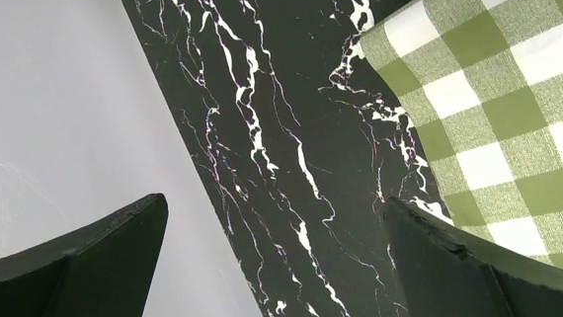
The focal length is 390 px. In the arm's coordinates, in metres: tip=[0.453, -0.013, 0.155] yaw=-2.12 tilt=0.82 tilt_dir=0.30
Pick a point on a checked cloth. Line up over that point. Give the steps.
Checked cloth: pixel (486, 59)
Spot straight below the gripper: (411, 126)
Gap right in the image ~ 0.039 m
Gap up in the image ~ 0.047 m
Image right, in the arm's axes = (cos(yaw), sin(yaw)) = (cos(-2.12), sin(-2.12)) = (-0.522, -0.853)
Image up, in the arm's axes = (-sin(yaw), cos(yaw)) = (0.853, -0.522)
Move = gap right * image right + gap up * image up = 0.039 * (-0.522, -0.853) + 0.047 * (0.853, -0.522) = (0.020, -0.058) m
Target = tip + move = (0.453, -0.013) + (0.020, -0.058) = (0.473, -0.071) m
Length of the move = sqrt(0.020**2 + (-0.058)**2) = 0.061 m
Lined up already (within 0.02 m)? 0.061 >= 0.02, so no
